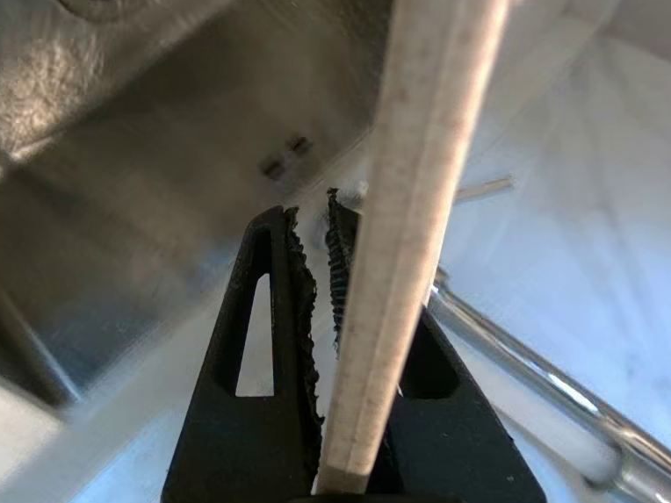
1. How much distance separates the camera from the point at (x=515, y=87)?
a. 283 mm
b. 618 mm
b.
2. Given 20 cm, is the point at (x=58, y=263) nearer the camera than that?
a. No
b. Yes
a.
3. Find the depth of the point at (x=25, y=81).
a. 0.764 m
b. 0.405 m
b.
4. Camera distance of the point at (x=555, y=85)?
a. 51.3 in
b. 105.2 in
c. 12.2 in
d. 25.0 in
d.
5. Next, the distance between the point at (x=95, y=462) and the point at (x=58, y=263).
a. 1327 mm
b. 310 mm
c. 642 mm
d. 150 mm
d.
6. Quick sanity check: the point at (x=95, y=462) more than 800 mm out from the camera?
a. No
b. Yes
a.
